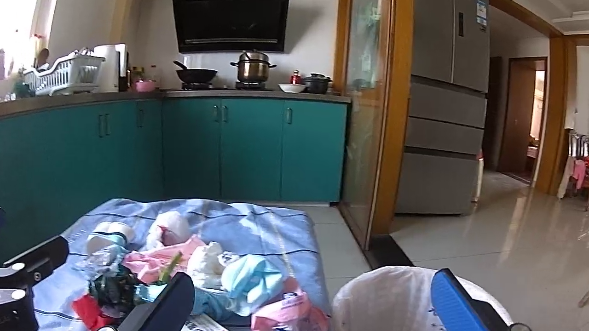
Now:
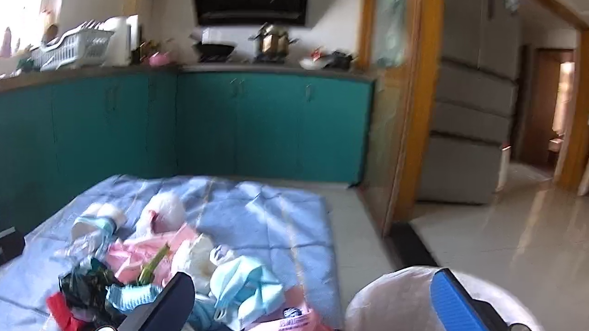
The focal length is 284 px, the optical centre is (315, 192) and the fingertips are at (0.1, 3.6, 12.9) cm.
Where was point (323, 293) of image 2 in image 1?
[312, 288]
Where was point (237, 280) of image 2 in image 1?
[245, 273]
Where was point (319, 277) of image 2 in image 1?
[308, 276]
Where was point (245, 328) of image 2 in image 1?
[253, 311]
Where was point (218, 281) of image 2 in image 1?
[229, 276]
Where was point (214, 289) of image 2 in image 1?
[225, 283]
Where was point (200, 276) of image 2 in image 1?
[212, 275]
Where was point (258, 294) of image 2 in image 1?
[262, 283]
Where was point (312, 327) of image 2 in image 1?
[306, 306]
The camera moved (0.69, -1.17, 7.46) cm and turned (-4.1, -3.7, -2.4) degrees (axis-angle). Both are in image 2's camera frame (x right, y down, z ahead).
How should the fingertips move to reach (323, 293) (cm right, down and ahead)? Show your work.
Match in image 1: (312, 288)
Lens distortion: small
With the camera's turn undone = (312, 288) rotated by (4.1, 3.7, 2.4) degrees = (327, 266)
Parallax in y = 266 - 293 = -27 px
Pixels from centre = 266 - 192 = 74 px
Depth = (focal length * move down - pixels from centre * move ahead) / parallax = (284 * (-1.17) - 74 * 7.46) / (-27) = (-332.28 - 552.04) / (-27) = -884.32 / (-27) = 32.8 cm
Right of the camera: about 1.0 cm
Down from the camera: about 12.2 cm
From the fingertips = (right, down, depth) - fingertips = (1.0, 12.2, 32.8) - (0.1, 3.6, 12.9) = (0.9, 8.6, 19.9) cm
If I closed now, would that point be between the fingertips? no
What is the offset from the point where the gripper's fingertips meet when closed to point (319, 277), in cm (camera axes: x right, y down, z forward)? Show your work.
Match in image 1: (308, 276)
Lens distortion: small
With the camera's turn undone = (308, 276) rotated by (4.1, 3.7, 2.4) degrees = (323, 254)
Parallax in y = 254 - 277 = -23 px
Pixels from centre = 254 - 192 = 62 px
Depth = (focal length * move down - pixels from centre * move ahead) / parallax = (284 * (-1.17) - 62 * 7.46) / (-23) = (-332.28 - 462.52) / (-23) = -794.8 / (-23) = 34.6 cm
Right of the camera: about 0.5 cm
Down from the camera: about 10.7 cm
From the fingertips = (right, down, depth) - fingertips = (0.5, 10.7, 34.6) - (0.1, 3.6, 12.9) = (0.4, 7.1, 21.7) cm
If I closed now, would that point be between the fingertips? no
